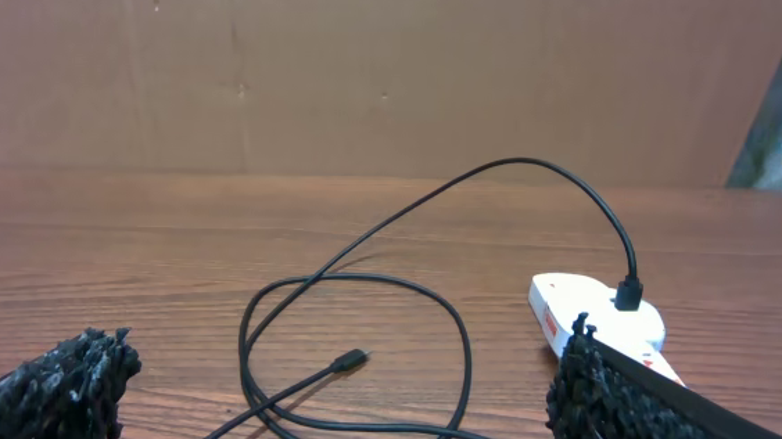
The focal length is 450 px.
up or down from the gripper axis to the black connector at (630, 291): Down.
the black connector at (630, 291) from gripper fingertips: 27.0 cm.
